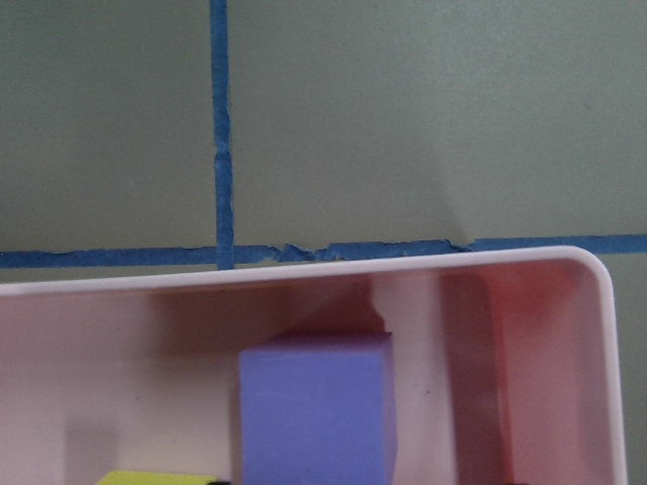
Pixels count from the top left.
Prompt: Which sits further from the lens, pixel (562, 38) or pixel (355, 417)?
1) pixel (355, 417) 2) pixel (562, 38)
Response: 2

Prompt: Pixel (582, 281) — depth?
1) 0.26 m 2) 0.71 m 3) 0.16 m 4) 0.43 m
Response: 3

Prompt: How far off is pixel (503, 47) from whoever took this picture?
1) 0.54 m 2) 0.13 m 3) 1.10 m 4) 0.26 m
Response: 4

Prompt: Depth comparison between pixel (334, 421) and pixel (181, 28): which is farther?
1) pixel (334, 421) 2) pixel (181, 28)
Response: 2

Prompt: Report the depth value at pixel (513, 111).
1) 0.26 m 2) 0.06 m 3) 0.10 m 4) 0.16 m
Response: 1

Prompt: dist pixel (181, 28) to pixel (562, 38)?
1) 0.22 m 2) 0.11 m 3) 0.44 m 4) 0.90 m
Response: 1

